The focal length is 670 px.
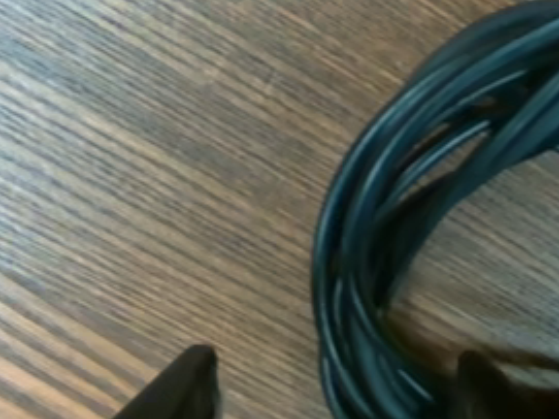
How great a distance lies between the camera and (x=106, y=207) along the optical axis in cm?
13.2

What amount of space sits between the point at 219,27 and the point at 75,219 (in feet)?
0.151

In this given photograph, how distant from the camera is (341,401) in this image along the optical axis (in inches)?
5.18

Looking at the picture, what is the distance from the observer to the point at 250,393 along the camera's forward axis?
14.0cm

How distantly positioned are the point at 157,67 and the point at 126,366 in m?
0.060

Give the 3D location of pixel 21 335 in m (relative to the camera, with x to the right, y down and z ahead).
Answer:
(-0.050, 0.024, 0.140)

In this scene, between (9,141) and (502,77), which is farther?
(9,141)

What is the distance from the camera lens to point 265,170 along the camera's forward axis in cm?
12.8

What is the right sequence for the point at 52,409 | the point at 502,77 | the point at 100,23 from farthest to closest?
the point at 52,409 > the point at 100,23 > the point at 502,77

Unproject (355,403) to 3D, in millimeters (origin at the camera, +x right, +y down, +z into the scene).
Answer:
(15, 36, 129)

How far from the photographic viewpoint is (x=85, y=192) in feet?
0.431

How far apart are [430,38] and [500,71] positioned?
0.021 metres

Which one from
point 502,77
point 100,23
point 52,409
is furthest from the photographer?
point 52,409

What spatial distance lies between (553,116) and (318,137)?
0.044 m

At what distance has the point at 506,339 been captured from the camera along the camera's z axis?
0.133 meters

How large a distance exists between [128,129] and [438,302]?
6.8cm

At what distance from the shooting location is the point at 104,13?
0.122 metres

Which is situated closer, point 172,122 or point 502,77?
point 502,77

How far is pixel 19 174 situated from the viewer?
0.131 m

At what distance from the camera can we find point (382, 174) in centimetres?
11.0

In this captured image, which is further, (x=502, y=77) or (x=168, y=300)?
(x=168, y=300)

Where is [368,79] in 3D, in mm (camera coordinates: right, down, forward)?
(17, -24, 122)

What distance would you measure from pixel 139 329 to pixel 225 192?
0.033 m
